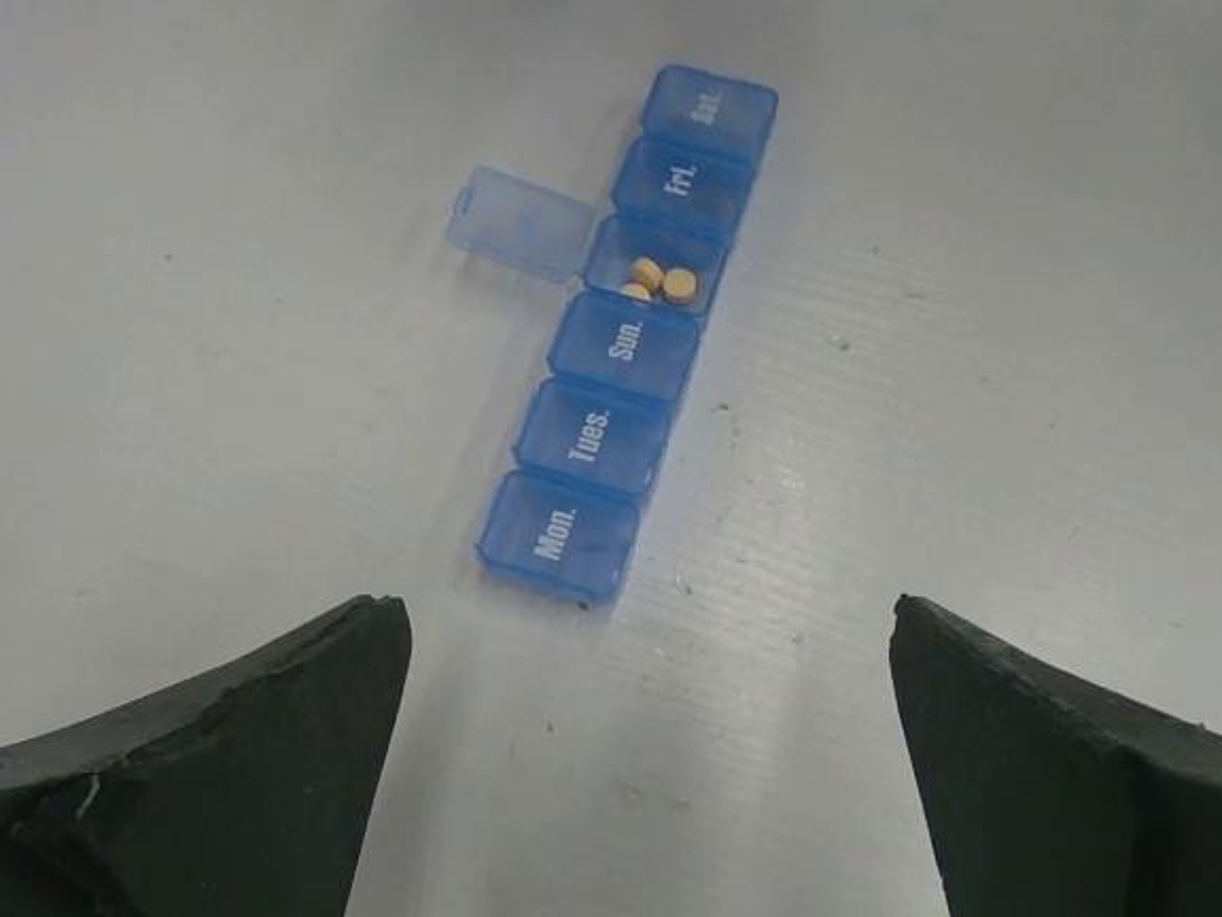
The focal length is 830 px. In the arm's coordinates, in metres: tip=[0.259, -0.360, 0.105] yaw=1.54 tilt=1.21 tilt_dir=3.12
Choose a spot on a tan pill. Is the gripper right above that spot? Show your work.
Tan pill: pixel (677, 285)
Spot straight below the gripper: (651, 682)
Gap right in the picture: about 0.007 m
Gap up in the picture: about 0.110 m
Picture right, in the arm's axes = (cos(yaw), sin(yaw)) = (cos(1.54), sin(1.54)) = (0.031, 1.000)
Picture up, in the arm's axes = (-sin(yaw), cos(yaw)) = (-1.000, 0.031)
Move = gap right * picture right + gap up * picture up = 0.007 * (0.031, 1.000) + 0.110 * (-1.000, 0.031) = (-0.110, 0.010) m
New position = tip + move = (0.259, -0.360) + (-0.110, 0.010) = (0.149, -0.350) m
Distance to move = sqrt((-0.110)^2 + 0.010^2) = 0.110 m
Lined up (within 0.02 m)? 0.110 >= 0.02, so no
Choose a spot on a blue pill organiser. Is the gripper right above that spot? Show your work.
Blue pill organiser: pixel (622, 344)
Spot straight below the gripper: (651, 682)
Gap right in the picture: about -0.009 m
Gap up in the picture: about 0.091 m
Picture right, in the arm's axes = (cos(yaw), sin(yaw)) = (cos(1.54), sin(1.54)) = (0.031, 1.000)
Picture up, in the arm's axes = (-sin(yaw), cos(yaw)) = (-1.000, 0.031)
Move = gap right * picture right + gap up * picture up = -0.009 * (0.031, 1.000) + 0.091 * (-1.000, 0.031) = (-0.091, -0.006) m
New position = tip + move = (0.259, -0.360) + (-0.091, -0.006) = (0.168, -0.366) m
Distance to move = sqrt((-0.091)^2 + (-0.006)^2) = 0.091 m
Lined up (within 0.02 m)? 0.091 >= 0.02, so no
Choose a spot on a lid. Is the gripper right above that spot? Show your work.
Lid: pixel (512, 221)
Spot straight below the gripper: (651, 682)
Gap right in the picture: about -0.042 m
Gap up in the picture: about 0.130 m
Picture right, in the arm's axes = (cos(yaw), sin(yaw)) = (cos(1.54), sin(1.54)) = (0.031, 1.000)
Picture up, in the arm's axes = (-sin(yaw), cos(yaw)) = (-1.000, 0.031)
Move = gap right * picture right + gap up * picture up = -0.042 * (0.031, 1.000) + 0.130 * (-1.000, 0.031) = (-0.131, -0.038) m
New position = tip + move = (0.259, -0.360) + (-0.131, -0.038) = (0.128, -0.398) m
Distance to move = sqrt((-0.131)^2 + (-0.038)^2) = 0.136 m
Lined up (within 0.02 m)? 0.136 >= 0.02, so no
